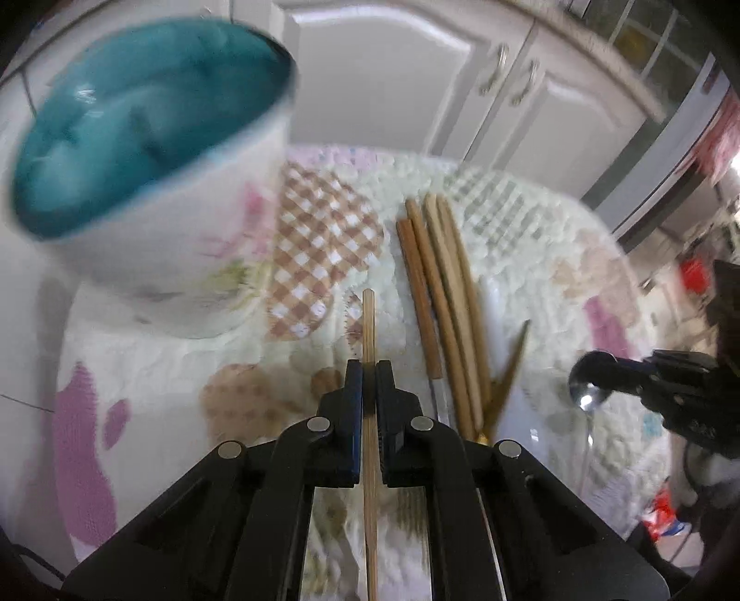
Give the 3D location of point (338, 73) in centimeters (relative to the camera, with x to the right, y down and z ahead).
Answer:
(-4.1, -34.4, 32.5)

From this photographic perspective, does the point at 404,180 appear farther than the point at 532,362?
Yes

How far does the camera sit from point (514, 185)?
0.849 feet

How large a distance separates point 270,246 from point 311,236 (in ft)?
0.19

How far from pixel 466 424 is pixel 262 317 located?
0.13 metres

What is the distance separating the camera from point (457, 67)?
320 millimetres

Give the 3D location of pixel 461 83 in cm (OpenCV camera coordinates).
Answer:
(15.8, -36.0, 34.8)

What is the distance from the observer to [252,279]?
12.4 centimetres

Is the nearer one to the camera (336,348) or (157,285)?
(157,285)

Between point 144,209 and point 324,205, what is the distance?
15.5cm

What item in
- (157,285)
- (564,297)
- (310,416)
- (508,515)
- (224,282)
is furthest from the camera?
(564,297)

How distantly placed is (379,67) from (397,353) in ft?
1.36

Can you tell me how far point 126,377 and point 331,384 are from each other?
124 mm

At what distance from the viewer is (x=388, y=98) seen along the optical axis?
376mm

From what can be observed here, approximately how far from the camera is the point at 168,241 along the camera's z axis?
61mm

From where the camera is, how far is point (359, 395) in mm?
95

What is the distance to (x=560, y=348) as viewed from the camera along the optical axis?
0.18m

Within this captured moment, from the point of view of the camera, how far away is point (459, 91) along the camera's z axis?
36.4 cm

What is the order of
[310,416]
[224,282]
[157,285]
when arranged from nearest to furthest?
[157,285] < [224,282] < [310,416]

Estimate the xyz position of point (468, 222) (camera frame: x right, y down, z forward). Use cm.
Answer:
(8.3, -6.6, 21.6)

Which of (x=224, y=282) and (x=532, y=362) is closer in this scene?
(x=224, y=282)

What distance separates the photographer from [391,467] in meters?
0.07

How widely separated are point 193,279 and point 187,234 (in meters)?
0.02
